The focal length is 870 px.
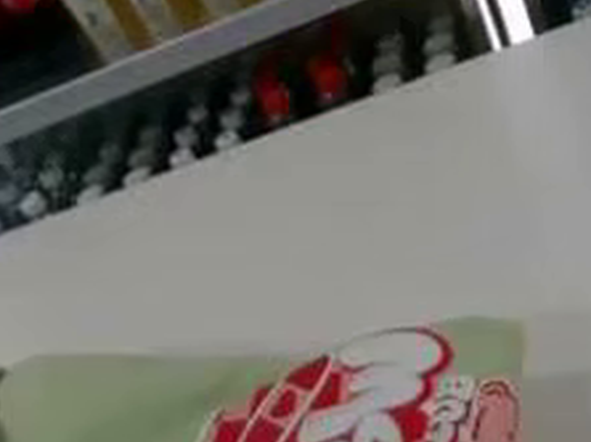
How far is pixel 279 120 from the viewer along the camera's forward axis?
1132 millimetres

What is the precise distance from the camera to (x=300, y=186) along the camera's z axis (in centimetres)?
47.6

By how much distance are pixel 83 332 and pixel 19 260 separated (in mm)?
131

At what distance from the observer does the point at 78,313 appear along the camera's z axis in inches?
18.41

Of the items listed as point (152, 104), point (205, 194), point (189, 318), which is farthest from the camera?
point (152, 104)

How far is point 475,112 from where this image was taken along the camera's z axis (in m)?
0.452

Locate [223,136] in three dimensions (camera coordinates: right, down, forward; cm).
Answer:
(-8.8, -10.8, 116.9)

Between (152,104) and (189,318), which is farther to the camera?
(152,104)

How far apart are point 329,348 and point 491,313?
0.222 feet

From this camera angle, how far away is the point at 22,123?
46.06 inches

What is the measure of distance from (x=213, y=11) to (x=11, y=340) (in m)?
0.686

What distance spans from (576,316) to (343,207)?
163mm

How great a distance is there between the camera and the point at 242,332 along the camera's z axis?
386 mm

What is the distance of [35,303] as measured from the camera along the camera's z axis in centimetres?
49.8

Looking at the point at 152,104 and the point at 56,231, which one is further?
the point at 152,104

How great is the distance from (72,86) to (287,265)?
78.6 centimetres

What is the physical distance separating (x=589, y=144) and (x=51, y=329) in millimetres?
285

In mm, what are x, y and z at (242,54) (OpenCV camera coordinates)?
(-71, -241, 1313)

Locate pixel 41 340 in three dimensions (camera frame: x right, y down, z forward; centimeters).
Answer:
(-12.7, 6.1, 46.0)

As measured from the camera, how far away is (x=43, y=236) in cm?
57.4

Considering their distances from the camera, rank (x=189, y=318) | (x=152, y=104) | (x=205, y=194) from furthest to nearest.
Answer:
(x=152, y=104), (x=205, y=194), (x=189, y=318)

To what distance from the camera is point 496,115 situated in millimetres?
439
